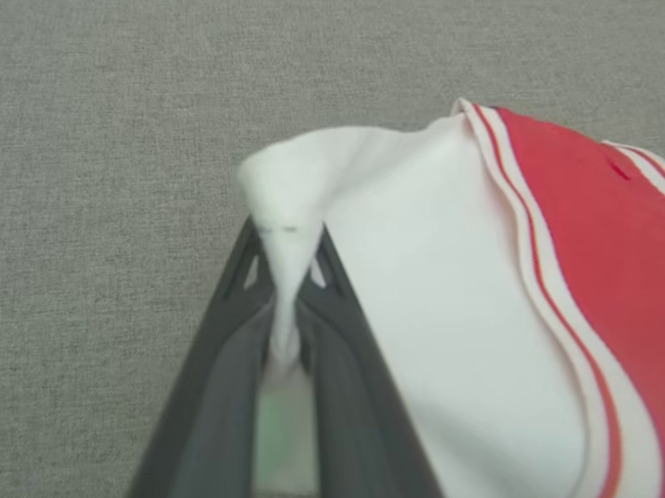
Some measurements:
Operator: camera to the point at [212, 9] distance pls
Robot: Looks like 9.9 inches.
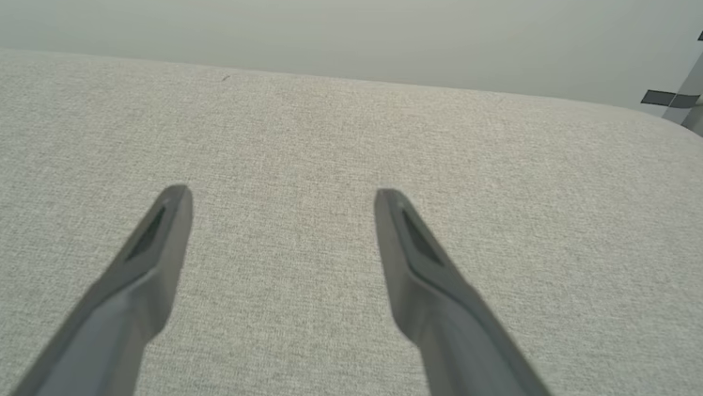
Operator: camera to the point at [659, 218] distance pls
Robot: Looks like 13.8 inches.
